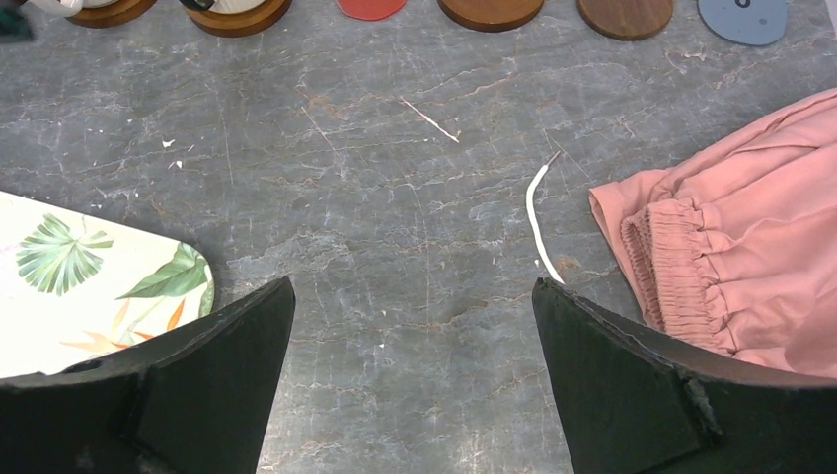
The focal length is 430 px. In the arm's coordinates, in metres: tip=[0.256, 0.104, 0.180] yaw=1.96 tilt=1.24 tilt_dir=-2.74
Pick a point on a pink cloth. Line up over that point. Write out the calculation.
Pink cloth: at (719, 224)
Going straight down, the gripper lands at: (421, 343)
Offset right in the picture ≈ 0.210 m
Offset up in the picture ≈ 0.076 m
Picture right, in the arm's axes = (cos(yaw), sin(yaw)) = (cos(1.96), sin(1.96)) = (-0.379, 0.925)
Picture up, in the arm's axes = (-sin(yaw), cos(yaw)) = (-0.925, -0.379)
Move = offset right * picture right + offset up * picture up = 0.210 * (-0.379, 0.925) + 0.076 * (-0.925, -0.379) = (-0.150, 0.165) m
Target = tip + move = (0.256, 0.104) + (-0.150, 0.165) = (0.106, 0.269) m
Distance to move = sqrt((-0.150)^2 + 0.165^2) = 0.223 m
Lined up before moving (within 0.02 m)? 0.223 >= 0.02, so no
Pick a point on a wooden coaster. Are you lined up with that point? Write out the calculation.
Wooden coaster: at (629, 20)
Going straight down, the gripper lands at: (421, 343)
Offset right in the picture ≈ 0.197 m
Offset up in the picture ≈ 0.295 m
Picture right, in the arm's axes = (cos(yaw), sin(yaw)) = (cos(1.96), sin(1.96)) = (-0.379, 0.925)
Picture up, in the arm's axes = (-sin(yaw), cos(yaw)) = (-0.925, -0.379)
Move = offset right * picture right + offset up * picture up = 0.197 * (-0.379, 0.925) + 0.295 * (-0.925, -0.379) = (-0.348, 0.070) m
Target = tip + move = (0.256, 0.104) + (-0.348, 0.070) = (-0.092, 0.174) m
Distance to move = sqrt((-0.348)^2 + 0.070^2) = 0.355 m
Lined up (within 0.02 m)? 0.355 >= 0.02, so no
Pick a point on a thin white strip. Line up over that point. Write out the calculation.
Thin white strip: at (545, 168)
Going straight down, the gripper lands at: (421, 343)
Offset right in the picture ≈ 0.103 m
Offset up in the picture ≈ 0.141 m
Picture right, in the arm's axes = (cos(yaw), sin(yaw)) = (cos(1.96), sin(1.96)) = (-0.379, 0.925)
Picture up, in the arm's axes = (-sin(yaw), cos(yaw)) = (-0.925, -0.379)
Move = offset right * picture right + offset up * picture up = 0.103 * (-0.379, 0.925) + 0.141 * (-0.925, -0.379) = (-0.169, 0.042) m
Target = tip + move = (0.256, 0.104) + (-0.169, 0.042) = (0.087, 0.146) m
Distance to move = sqrt((-0.169)^2 + 0.042^2) = 0.174 m
Lined up before moving (within 0.02 m)? 0.174 >= 0.02, so no
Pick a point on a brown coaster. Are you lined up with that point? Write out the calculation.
Brown coaster: at (231, 25)
Going straight down, the gripper lands at: (421, 343)
Offset right in the picture ≈ -0.179 m
Offset up in the picture ≈ 0.292 m
Picture right, in the arm's axes = (cos(yaw), sin(yaw)) = (cos(1.96), sin(1.96)) = (-0.379, 0.925)
Picture up, in the arm's axes = (-sin(yaw), cos(yaw)) = (-0.925, -0.379)
Move = offset right * picture right + offset up * picture up = -0.179 * (-0.379, 0.925) + 0.292 * (-0.925, -0.379) = (-0.202, -0.276) m
Target = tip + move = (0.256, 0.104) + (-0.202, -0.276) = (0.054, -0.172) m
Distance to move = sqrt((-0.202)^2 + (-0.276)^2) = 0.342 m
Lined up (within 0.02 m)? 0.342 >= 0.02, so no
